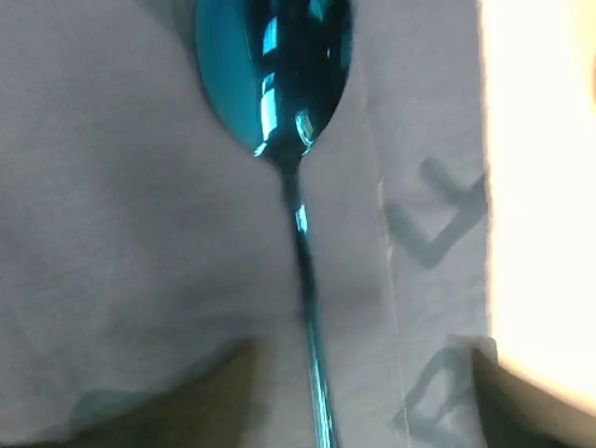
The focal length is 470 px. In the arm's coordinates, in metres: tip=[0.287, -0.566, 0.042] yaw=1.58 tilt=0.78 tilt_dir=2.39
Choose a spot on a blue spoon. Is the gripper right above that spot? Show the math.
Blue spoon: at (272, 55)
Spot straight below the gripper: (336, 333)
Offset right in the image ≈ -0.021 m
Offset up in the image ≈ 0.084 m
Image right, in the arm's axes = (cos(yaw), sin(yaw)) = (cos(1.58), sin(1.58)) = (-0.009, 1.000)
Image up, in the arm's axes = (-sin(yaw), cos(yaw)) = (-1.000, -0.009)
Move = offset right × image right + offset up × image up = -0.021 × (-0.009, 1.000) + 0.084 × (-1.000, -0.009) = (-0.084, -0.022) m
Target = tip + move = (0.287, -0.566) + (-0.084, -0.022) = (0.203, -0.588) m
Length of the move = √((-0.084)² + (-0.022)²) = 0.087 m
Lined up (within 0.02 m)? 0.087 ≥ 0.02, so no
